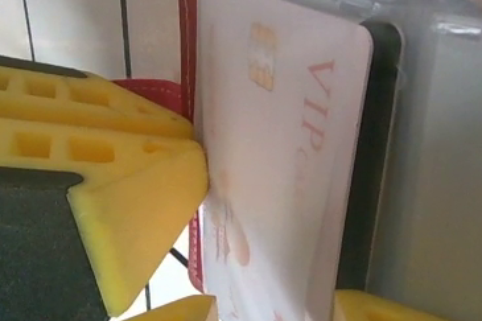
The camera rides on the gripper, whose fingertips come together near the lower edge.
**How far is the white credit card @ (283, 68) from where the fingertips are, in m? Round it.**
Approx. 0.05 metres

